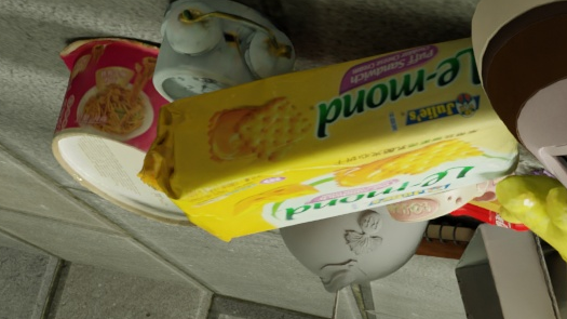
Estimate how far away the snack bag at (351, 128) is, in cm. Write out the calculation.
Opposite edges: (145, 181), (491, 106)
Real size ≈ 22.5 cm
Size in the image = √((491 − 145)² + (181 − 106)²) = 354 px
Focal length ≈ 990 px
Depth = focal length × real size / size in the image = 990 × 22.5 / 354 = 62.9 cm
